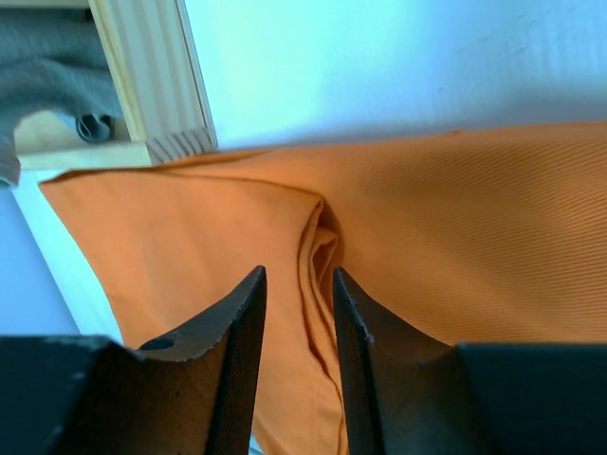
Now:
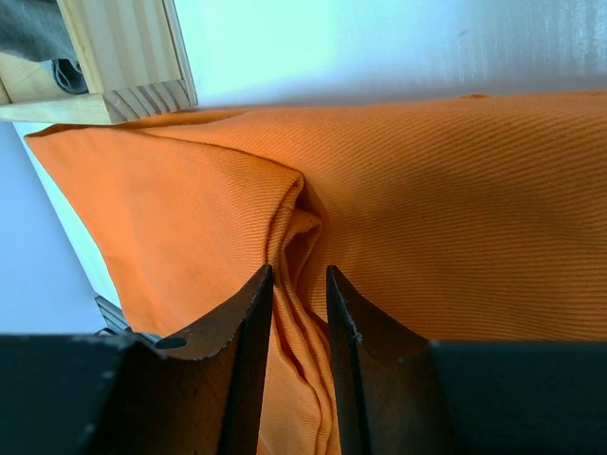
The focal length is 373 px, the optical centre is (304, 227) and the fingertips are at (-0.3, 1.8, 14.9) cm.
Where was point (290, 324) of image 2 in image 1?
[317, 323]
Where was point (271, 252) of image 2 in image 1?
[302, 261]
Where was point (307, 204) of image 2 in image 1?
[326, 221]
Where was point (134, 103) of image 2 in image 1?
[169, 148]
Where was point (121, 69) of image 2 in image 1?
[160, 120]
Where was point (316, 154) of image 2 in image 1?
[335, 180]
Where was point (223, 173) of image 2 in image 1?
[253, 202]
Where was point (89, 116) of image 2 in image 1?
[127, 160]
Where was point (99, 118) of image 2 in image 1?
[138, 161]
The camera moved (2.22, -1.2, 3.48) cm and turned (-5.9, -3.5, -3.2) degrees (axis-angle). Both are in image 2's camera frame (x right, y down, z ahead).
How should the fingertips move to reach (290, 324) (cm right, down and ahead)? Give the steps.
Same point in image 1: (317, 323)
Lens distortion: small
Corrected for the turn = (317, 323) rotated by (5.9, 3.5, 3.2) degrees = (335, 284)
Disparity in x = 335 − 290 = 45 px
Pixels from centre = 335 − 304 = 31 px
Depth = (focal length × move right − pixels from centre × move ahead) / disparity = (373 × 2.22 − 31 × 3.48) / 45 = (828.06 − 107.88) / 45 = 720.18 / 45 = 16.0 cm
Right of the camera = (x − centre x) × depth / focal length = (290 − 304) × 16.0 / 373 = -0.6 cm
Down from the camera = (y − centre y) × depth / focal length = (324 − 227) × 16.0 / 373 = 4.2 cm
Offset = (right, down, depth) − fingertips = (-0.6, 4.2, 16.0) − (-0.3, 1.8, 14.9) = (-0.3, 2.4, 1.1) cm
Is that point where the fingertips would close? no
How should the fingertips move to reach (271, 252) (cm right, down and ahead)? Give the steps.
Same point in image 1: (302, 261)
Lens distortion: small
Corrected for the turn = (302, 261) rotated by (5.9, 3.5, 3.2) degrees = (324, 223)
Disparity in x = 324 − 271 = 53 px
Pixels from centre = 324 − 304 = 20 px
Depth = (focal length × move right − pixels from centre × move ahead) / disparity = (373 × 2.22 − 20 × 3.48) / 53 = (828.06 − 69.6) / 53 = 758.46 / 53 = 14.3 cm
Right of the camera = (x − centre x) × depth / focal length = (271 − 304) × 14.3 / 373 = -1.3 cm
Down from the camera = (y − centre y) × depth / focal length = (252 − 227) × 14.3 / 373 = 1.0 cm
Offset = (right, down, depth) − fingertips = (-1.3, 1.0, 14.3) − (-0.3, 1.8, 14.9) = (-1.0, -0.8, -0.6) cm
Is that point where the fingertips would close? yes
